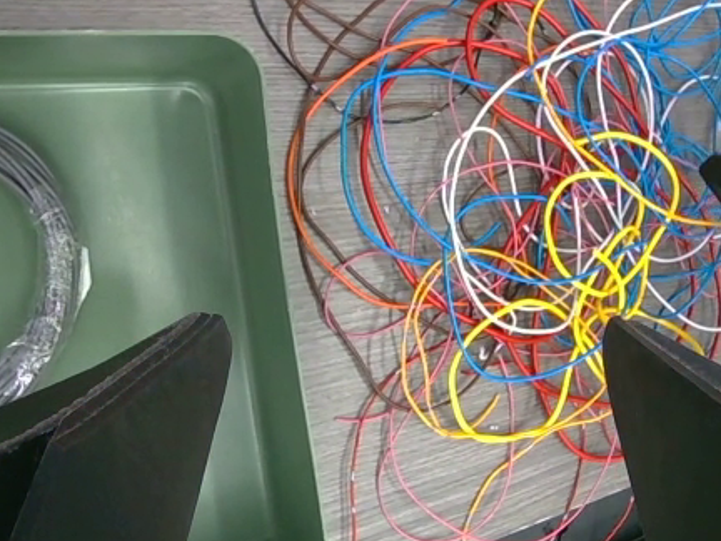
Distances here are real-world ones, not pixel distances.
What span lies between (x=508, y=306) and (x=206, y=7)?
7.21 inches

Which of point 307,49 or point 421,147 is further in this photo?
point 421,147

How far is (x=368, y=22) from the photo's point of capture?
0.944ft

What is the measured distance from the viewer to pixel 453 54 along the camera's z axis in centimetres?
30.4

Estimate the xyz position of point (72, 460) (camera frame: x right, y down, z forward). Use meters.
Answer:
(-0.037, 0.024, 0.088)

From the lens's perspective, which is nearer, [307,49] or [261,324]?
[261,324]

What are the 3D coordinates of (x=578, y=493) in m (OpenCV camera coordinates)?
(0.119, 0.122, 0.350)

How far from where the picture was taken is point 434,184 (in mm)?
305

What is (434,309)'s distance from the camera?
0.308 metres

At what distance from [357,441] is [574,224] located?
0.498 ft

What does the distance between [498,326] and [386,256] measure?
0.066m

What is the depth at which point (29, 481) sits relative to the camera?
3.12 inches

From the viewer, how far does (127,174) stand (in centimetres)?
25.2

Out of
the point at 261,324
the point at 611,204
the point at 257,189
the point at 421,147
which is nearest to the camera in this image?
the point at 257,189

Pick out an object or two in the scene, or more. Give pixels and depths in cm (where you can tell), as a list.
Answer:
- cables (561, 182)
- grey coil (52, 257): 23.4 cm
- green tray (252, 216): 24.1 cm

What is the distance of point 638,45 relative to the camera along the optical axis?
330 millimetres

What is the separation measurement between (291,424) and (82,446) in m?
0.154

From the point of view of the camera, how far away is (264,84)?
0.696 feet
